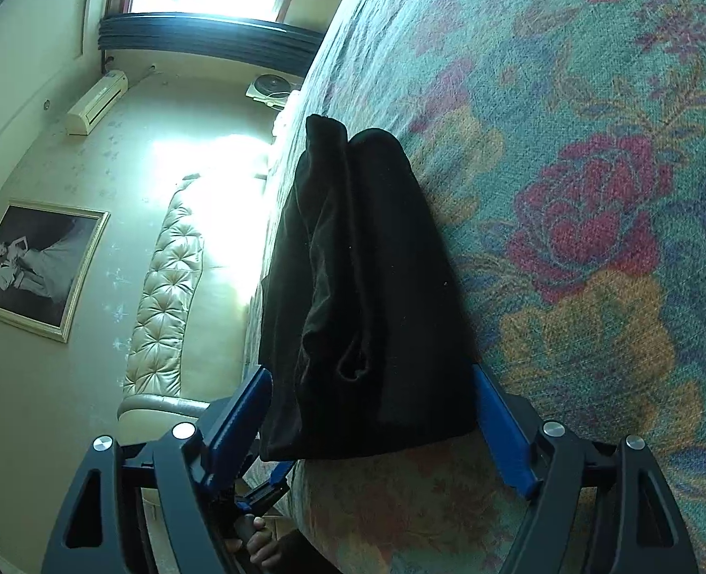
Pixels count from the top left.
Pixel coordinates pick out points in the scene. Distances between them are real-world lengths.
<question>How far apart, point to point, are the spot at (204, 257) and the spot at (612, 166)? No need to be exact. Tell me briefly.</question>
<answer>Straight line: 1578 mm.</answer>
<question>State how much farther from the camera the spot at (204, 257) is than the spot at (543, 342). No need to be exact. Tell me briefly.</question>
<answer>Close to 1318 mm.</answer>
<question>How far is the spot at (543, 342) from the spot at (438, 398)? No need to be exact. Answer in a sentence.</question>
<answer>The distance is about 44 mm.</answer>
